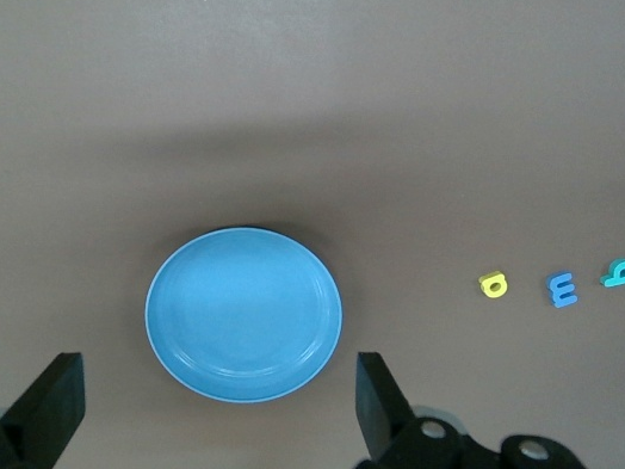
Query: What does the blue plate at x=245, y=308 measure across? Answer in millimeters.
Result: About 197 millimeters.
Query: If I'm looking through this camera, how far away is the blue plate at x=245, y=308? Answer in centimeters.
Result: About 48.2 centimeters.
